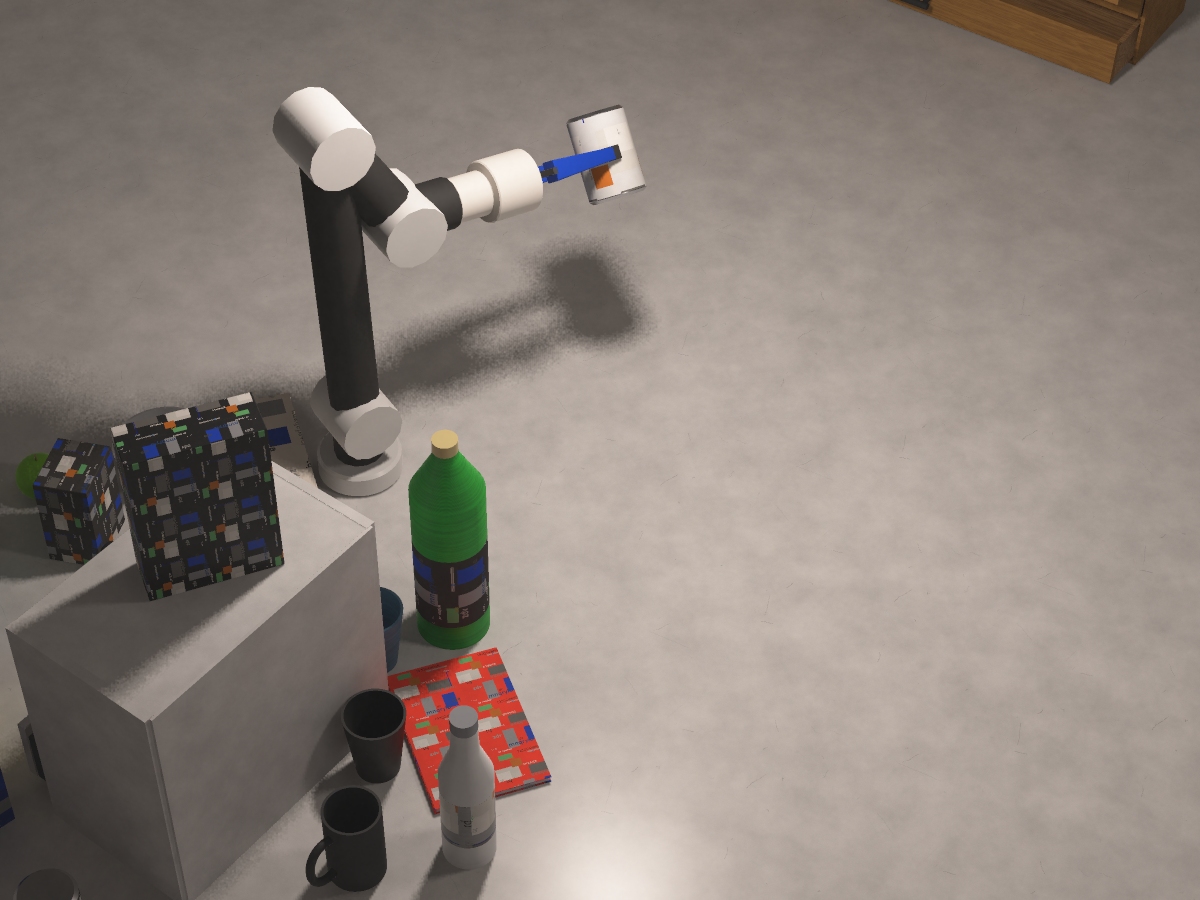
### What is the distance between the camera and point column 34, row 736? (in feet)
7.9 feet or so.

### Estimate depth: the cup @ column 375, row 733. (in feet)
Roughly 8.4 feet.

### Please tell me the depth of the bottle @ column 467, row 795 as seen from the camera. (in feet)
7.8 feet or so.

